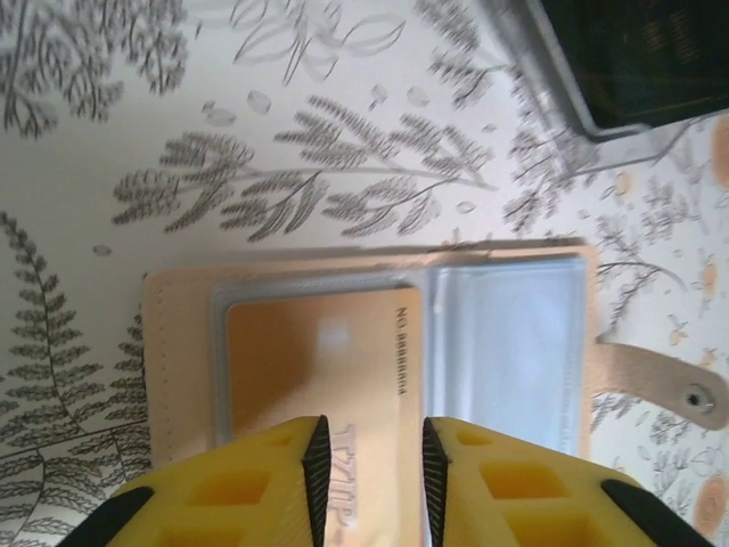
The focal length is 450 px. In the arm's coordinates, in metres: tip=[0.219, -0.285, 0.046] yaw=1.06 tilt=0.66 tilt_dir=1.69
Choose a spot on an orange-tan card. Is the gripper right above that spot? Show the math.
Orange-tan card: at (319, 366)
Spot straight below the gripper: (330, 404)
Offset right in the picture ≈ -0.002 m
Offset up in the picture ≈ 0.010 m
Picture right, in the arm's axes = (cos(yaw), sin(yaw)) = (cos(1.06), sin(1.06)) = (0.489, 0.872)
Picture up, in the arm's axes = (-sin(yaw), cos(yaw)) = (-0.872, 0.489)
Move = offset right · picture right + offset up · picture up = -0.002 · (0.489, 0.872) + 0.010 · (-0.872, 0.489) = (-0.010, 0.003) m
Goal = tip + move = (0.219, -0.285) + (-0.010, 0.003) = (0.209, -0.282) m
Distance to move = √((-0.010)² + 0.003²) = 0.010 m
Lined up (within 0.02 m)? 0.010 < 0.02, so yes
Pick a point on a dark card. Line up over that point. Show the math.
Dark card: at (639, 57)
Spot straight below the gripper: (330, 404)
Offset right in the picture ≈ 0.098 m
Offset up in the picture ≈ 0.096 m
Picture right, in the arm's axes = (cos(yaw), sin(yaw)) = (cos(1.06), sin(1.06)) = (0.489, 0.872)
Picture up, in the arm's axes = (-sin(yaw), cos(yaw)) = (-0.872, 0.489)
Move = offset right · picture right + offset up · picture up = 0.098 · (0.489, 0.872) + 0.096 · (-0.872, 0.489) = (-0.036, 0.132) m
Goal = tip + move = (0.219, -0.285) + (-0.036, 0.132) = (0.183, -0.153) m
Distance to move = √((-0.036)² + 0.132²) = 0.137 m
Lined up before the move (within 0.02 m)? 0.137 ≥ 0.02, so no
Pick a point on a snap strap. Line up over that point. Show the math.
Snap strap: at (695, 398)
Spot straight below the gripper: (330, 404)
Offset right in the picture ≈ 0.131 m
Offset up in the picture ≈ -0.017 m
Picture right, in the arm's axes = (cos(yaw), sin(yaw)) = (cos(1.06), sin(1.06)) = (0.489, 0.872)
Picture up, in the arm's axes = (-sin(yaw), cos(yaw)) = (-0.872, 0.489)
Move = offset right · picture right + offset up · picture up = 0.131 · (0.489, 0.872) + (-0.017) · (-0.872, 0.489) = (0.079, 0.106) m
Goal = tip + move = (0.219, -0.285) + (0.079, 0.106) = (0.298, -0.179) m
Distance to move = √(0.079² + 0.106²) = 0.132 m
Lined up before the move (within 0.02 m)? 0.132 ≥ 0.02, so no
